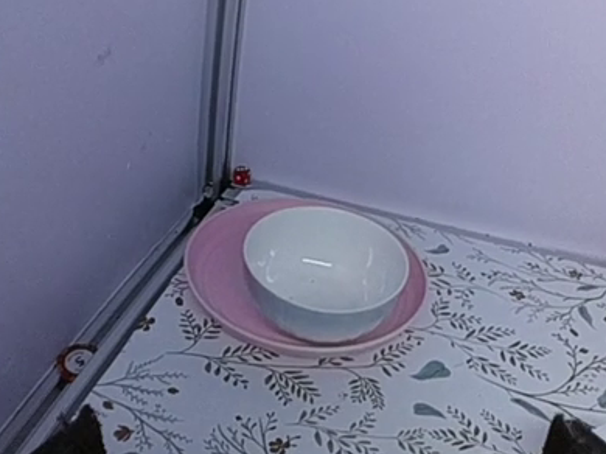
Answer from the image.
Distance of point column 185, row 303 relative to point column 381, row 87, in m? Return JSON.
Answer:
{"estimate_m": 0.294}
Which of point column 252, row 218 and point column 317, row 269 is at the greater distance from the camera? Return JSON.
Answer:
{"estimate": "point column 252, row 218"}
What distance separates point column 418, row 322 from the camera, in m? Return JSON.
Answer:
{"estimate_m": 0.423}
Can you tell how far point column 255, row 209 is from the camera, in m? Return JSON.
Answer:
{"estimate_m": 0.481}
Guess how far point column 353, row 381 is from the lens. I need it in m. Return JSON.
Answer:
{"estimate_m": 0.364}
